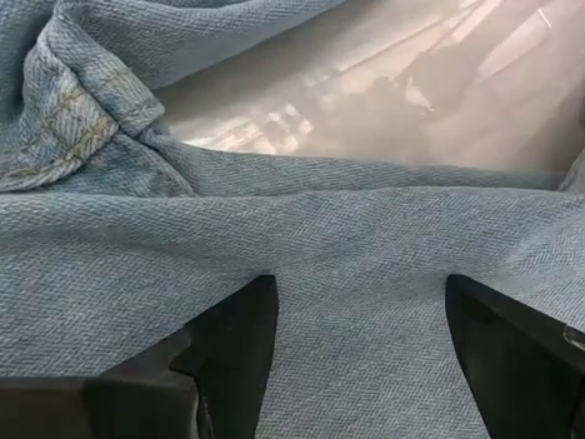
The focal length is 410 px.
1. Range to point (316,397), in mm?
Close to 112mm.
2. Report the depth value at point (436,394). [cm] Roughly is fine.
Roughly 12cm from the viewpoint.
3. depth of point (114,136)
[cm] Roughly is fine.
I'd estimate 11cm.
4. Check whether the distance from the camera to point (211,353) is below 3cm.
no
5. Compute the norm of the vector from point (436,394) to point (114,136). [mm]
About 117mm.
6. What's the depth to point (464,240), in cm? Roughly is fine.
13cm from the camera.
